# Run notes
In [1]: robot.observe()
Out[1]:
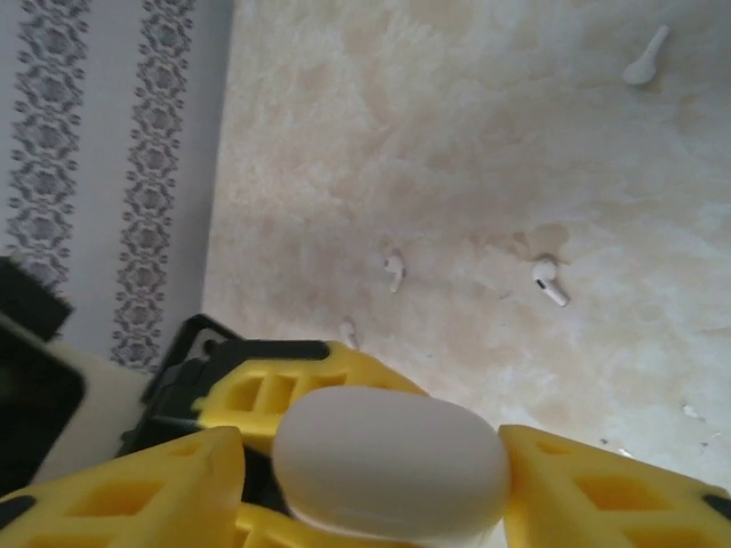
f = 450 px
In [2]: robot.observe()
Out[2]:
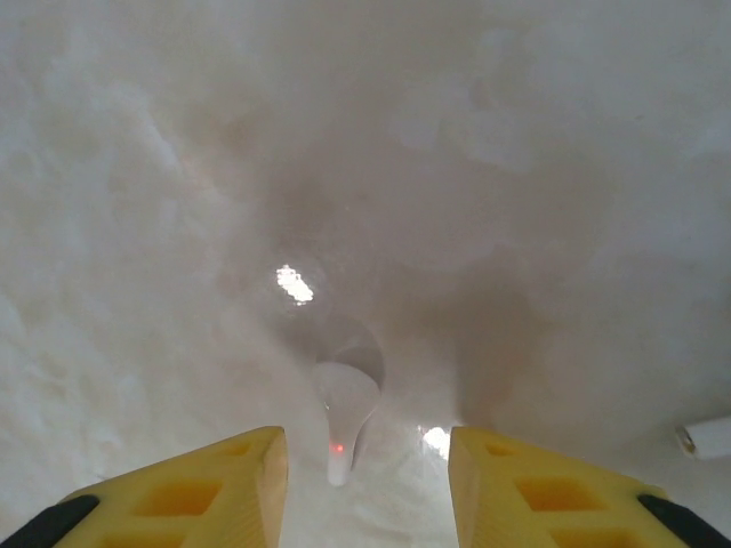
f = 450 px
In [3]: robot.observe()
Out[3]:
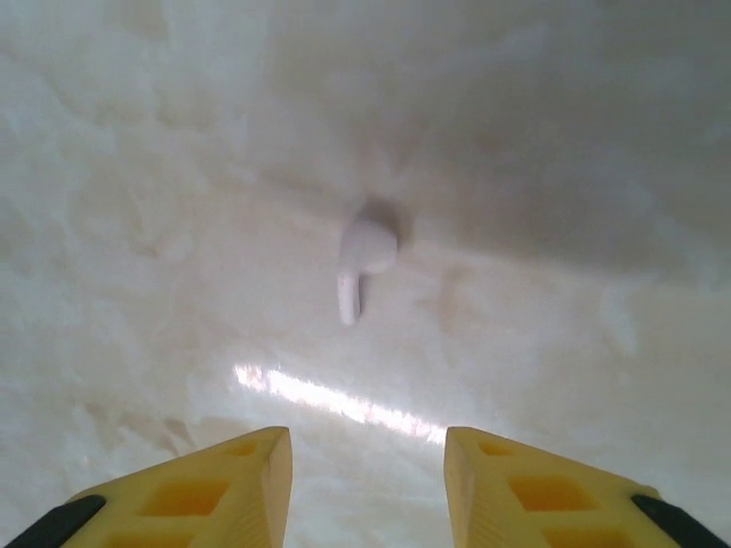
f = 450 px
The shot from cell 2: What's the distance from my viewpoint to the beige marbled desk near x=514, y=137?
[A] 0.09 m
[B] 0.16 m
[A] 0.09 m
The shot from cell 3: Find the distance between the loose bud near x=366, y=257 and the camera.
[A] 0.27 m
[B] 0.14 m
[B] 0.14 m
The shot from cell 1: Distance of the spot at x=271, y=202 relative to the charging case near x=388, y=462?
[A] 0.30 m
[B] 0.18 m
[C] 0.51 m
[C] 0.51 m
